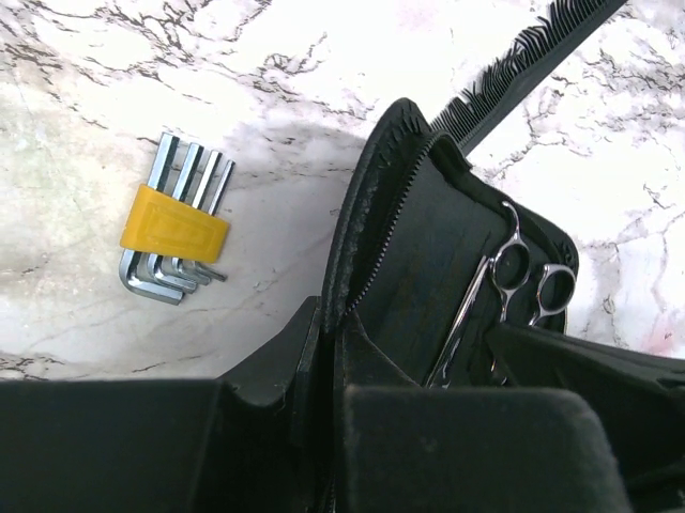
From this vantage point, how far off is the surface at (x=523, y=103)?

roughly 20.1 cm

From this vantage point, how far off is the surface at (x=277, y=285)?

roughly 17.7 cm

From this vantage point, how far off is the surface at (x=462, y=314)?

roughly 20.8 cm

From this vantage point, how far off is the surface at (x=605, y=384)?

roughly 16.4 cm

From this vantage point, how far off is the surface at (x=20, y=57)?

roughly 13.1 cm

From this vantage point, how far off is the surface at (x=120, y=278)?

roughly 14.9 cm

